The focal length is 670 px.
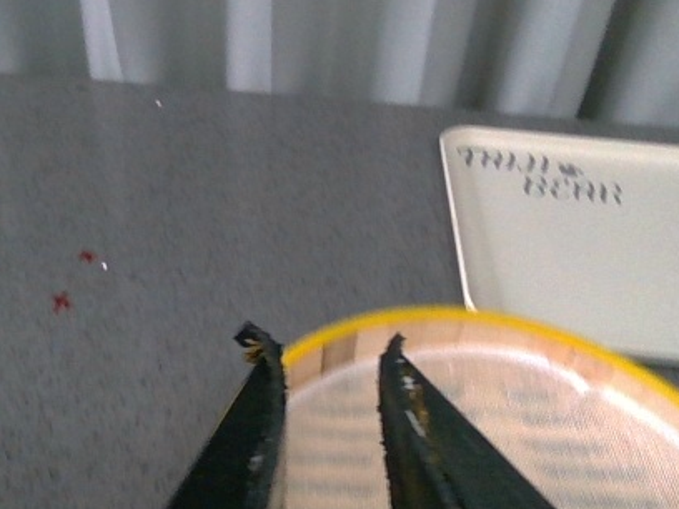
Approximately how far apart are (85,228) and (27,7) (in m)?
0.286

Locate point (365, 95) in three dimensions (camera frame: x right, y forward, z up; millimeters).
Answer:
(24, 661, 158)

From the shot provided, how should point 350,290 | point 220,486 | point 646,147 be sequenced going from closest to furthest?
point 220,486, point 350,290, point 646,147

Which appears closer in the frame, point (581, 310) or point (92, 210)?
point (581, 310)

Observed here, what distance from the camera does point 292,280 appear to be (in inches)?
17.05

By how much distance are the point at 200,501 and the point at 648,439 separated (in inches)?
11.01

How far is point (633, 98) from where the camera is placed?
25.87 inches

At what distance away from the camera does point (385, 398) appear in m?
0.089

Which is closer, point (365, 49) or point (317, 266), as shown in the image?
point (317, 266)

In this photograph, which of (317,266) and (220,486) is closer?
(220,486)

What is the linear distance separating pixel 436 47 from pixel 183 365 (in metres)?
0.406

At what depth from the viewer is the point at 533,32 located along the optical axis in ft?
2.006

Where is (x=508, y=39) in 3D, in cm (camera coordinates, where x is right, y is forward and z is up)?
(15.5, 62.8, 19.9)

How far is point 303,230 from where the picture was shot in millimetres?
485

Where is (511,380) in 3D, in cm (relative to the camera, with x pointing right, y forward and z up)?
(8.1, 32.9, -6.0)

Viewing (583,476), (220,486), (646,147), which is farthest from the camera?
(646,147)

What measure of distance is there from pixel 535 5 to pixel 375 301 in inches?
13.38

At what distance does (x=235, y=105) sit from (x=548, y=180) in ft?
0.999

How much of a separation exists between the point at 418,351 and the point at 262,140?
1.087 ft

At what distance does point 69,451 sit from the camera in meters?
0.310

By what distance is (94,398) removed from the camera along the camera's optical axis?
13.32 inches

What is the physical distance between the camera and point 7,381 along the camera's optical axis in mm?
340

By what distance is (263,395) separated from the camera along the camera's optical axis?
86 mm
